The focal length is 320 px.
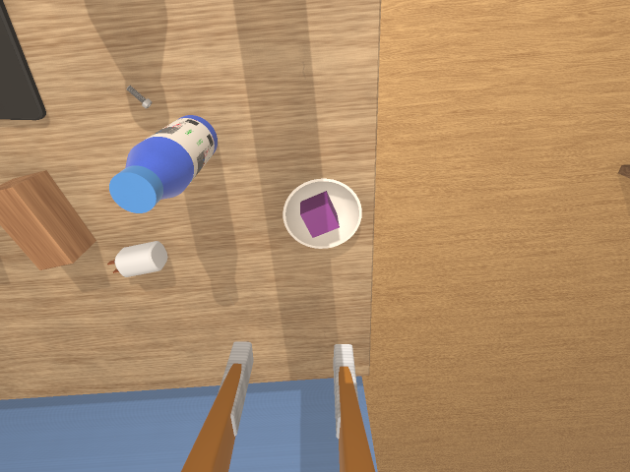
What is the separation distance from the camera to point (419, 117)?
993 millimetres

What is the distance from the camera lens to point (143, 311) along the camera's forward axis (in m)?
0.460

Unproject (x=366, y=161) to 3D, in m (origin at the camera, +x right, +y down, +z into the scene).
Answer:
(0.057, -0.082, 0.351)

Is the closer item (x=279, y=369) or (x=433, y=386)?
(x=279, y=369)

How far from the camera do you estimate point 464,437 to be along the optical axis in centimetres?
203.2

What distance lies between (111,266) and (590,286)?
176.2 cm

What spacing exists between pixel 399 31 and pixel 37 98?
86.9 cm

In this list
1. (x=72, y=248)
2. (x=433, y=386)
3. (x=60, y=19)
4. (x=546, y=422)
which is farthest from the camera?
(x=546, y=422)

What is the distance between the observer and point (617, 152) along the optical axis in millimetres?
1070

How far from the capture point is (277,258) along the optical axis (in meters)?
0.416

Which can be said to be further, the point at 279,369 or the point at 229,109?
the point at 279,369

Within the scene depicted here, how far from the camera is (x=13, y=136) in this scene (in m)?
0.327

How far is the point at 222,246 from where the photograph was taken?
1.327 ft

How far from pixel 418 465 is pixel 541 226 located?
1931 millimetres

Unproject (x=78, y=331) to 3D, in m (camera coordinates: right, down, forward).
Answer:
(-0.356, 0.144, 0.478)

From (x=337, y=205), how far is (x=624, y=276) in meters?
1.641

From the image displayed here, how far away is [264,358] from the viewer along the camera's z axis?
0.521 meters
